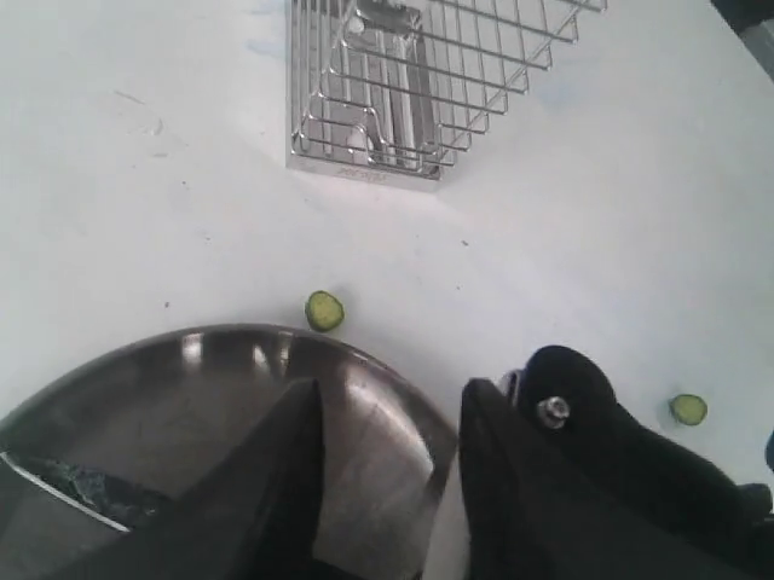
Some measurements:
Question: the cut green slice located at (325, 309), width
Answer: 0.8 inches

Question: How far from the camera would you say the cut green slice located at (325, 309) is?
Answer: 12.4 inches

